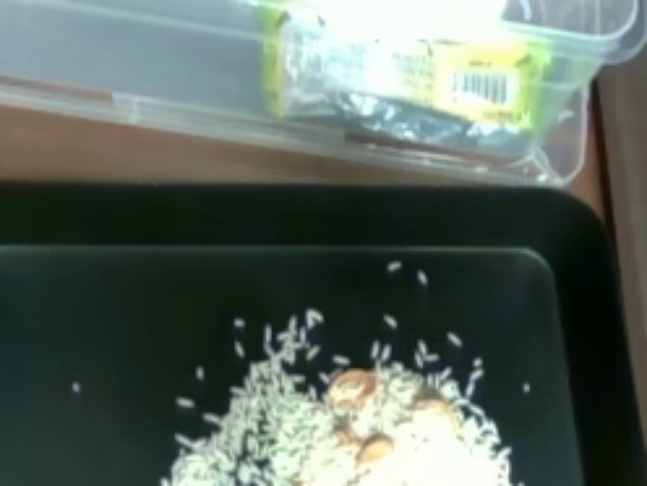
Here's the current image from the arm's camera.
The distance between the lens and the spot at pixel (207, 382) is 13.4in.
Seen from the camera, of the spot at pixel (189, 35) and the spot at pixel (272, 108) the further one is the spot at pixel (272, 108).
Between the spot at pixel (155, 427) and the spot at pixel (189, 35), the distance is 6.0in.
